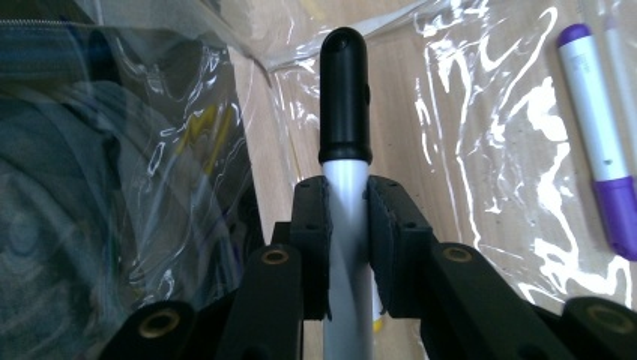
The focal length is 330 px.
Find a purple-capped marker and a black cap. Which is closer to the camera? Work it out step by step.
Purple-capped marker: at (601, 143), depth ≈ 17.8 cm
Black cap: at (344, 98), depth ≈ 11.2 cm
Comparison: 11.2 < 17.8
Closer to the camera: black cap
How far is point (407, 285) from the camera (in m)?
0.078
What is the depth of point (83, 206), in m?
0.231
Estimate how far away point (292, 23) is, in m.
0.218
